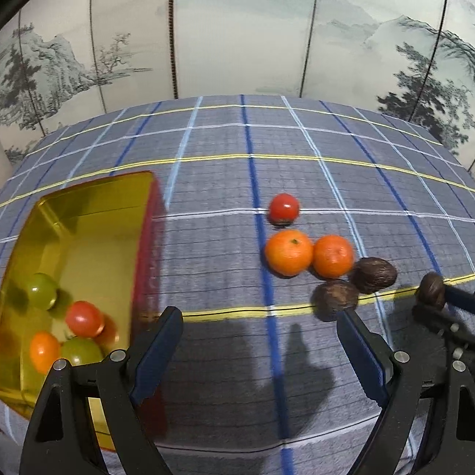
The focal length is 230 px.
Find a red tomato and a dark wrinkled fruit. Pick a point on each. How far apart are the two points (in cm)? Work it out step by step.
Red tomato: pixel (283, 210), depth ≈ 21.0 cm
Dark wrinkled fruit: pixel (372, 273), depth ≈ 17.3 cm
Offset across the image ≈ 9.3 cm
Depth offset = 21.0 - 17.3 = 3.7 cm
Total distance = √(offset across the image² + depth offset²) = √(9.3² + 3.7²) = 10.0 cm
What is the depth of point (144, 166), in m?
0.277
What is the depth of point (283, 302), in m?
0.181
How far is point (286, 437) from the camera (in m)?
0.118
